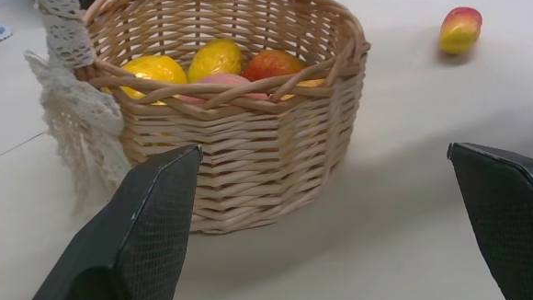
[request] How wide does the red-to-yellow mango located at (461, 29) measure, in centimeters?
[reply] ~4.4 cm
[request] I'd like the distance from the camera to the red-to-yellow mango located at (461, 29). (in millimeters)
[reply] ~423 mm
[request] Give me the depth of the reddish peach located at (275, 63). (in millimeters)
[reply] ~316 mm
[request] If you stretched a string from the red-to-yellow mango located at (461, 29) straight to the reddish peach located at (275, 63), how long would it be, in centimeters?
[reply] ~25.0 cm
